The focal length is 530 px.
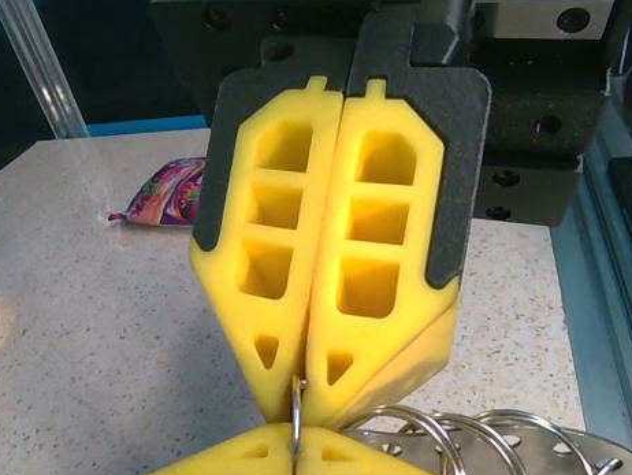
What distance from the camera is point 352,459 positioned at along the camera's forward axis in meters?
0.077

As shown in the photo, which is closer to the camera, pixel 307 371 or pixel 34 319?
pixel 307 371

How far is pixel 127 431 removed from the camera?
333mm

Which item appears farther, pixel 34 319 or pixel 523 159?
pixel 34 319

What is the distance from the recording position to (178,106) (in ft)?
2.657

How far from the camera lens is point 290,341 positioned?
93mm

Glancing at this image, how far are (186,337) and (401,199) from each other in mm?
334

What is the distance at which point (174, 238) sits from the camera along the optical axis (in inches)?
20.25

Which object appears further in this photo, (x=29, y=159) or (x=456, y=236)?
(x=29, y=159)

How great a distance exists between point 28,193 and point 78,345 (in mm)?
339

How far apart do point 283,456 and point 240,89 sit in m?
0.069

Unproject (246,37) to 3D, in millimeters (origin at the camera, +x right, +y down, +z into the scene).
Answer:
(-16, -45, 120)

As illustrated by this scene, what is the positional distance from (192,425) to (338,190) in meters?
0.278

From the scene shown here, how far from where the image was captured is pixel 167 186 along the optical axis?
53.6cm

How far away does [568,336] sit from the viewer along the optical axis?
349 mm

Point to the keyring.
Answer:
(297, 409)

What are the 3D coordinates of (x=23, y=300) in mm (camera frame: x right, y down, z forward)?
(-267, 57, 470)

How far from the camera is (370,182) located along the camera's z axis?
4.15 inches
